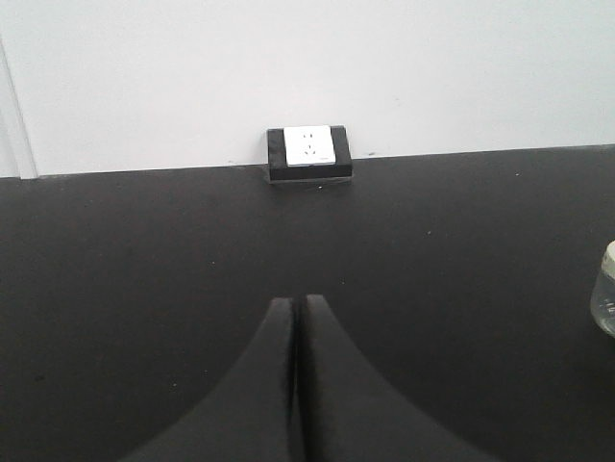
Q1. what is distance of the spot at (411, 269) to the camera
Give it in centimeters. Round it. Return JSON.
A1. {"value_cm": 57}

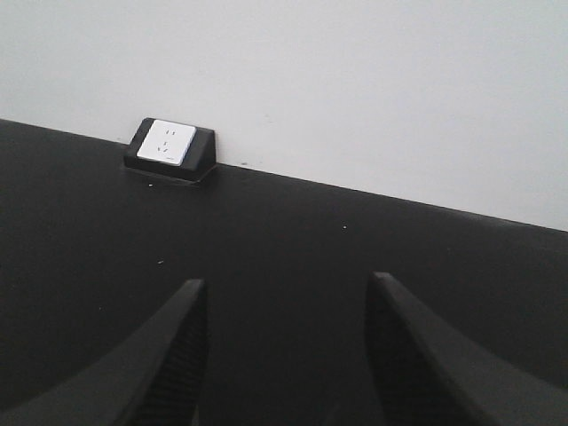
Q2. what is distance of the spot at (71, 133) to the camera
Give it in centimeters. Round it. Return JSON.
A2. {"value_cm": 94}

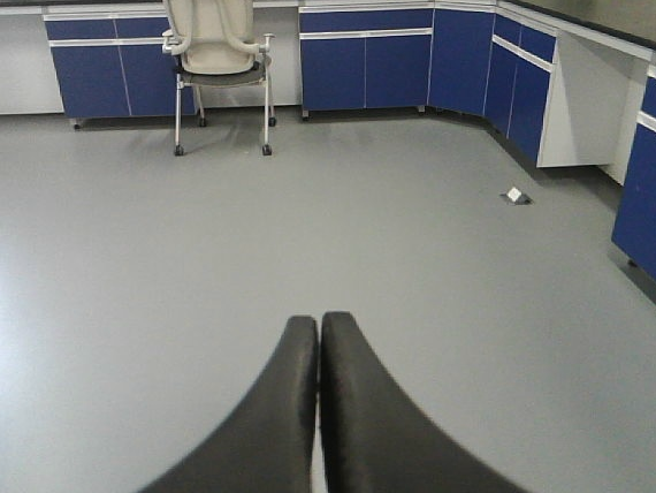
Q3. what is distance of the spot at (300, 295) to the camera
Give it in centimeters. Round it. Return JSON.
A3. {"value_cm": 183}

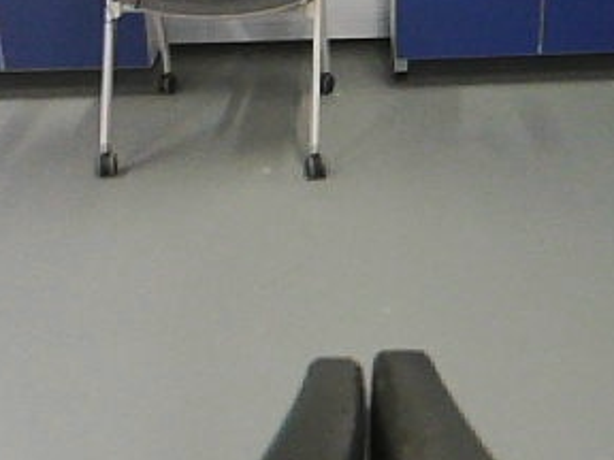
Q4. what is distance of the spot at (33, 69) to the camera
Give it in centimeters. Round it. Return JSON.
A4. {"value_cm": 276}

